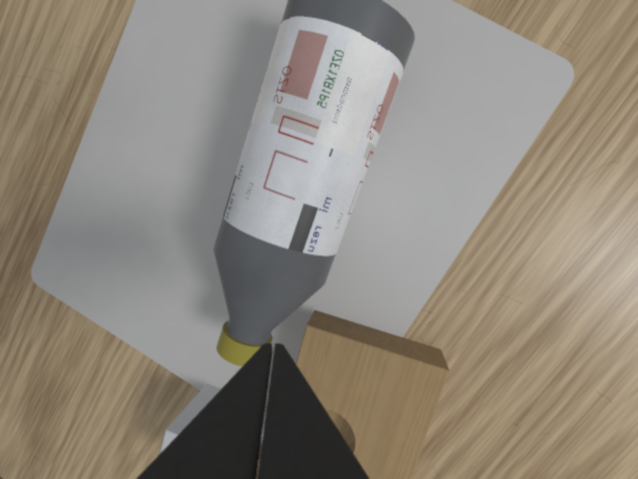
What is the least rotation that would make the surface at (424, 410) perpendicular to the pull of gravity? 0 degrees
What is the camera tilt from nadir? 12 degrees
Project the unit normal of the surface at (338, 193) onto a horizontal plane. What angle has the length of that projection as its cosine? 40 degrees
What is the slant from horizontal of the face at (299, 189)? 15 degrees
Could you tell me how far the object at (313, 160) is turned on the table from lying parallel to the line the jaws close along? 72 degrees
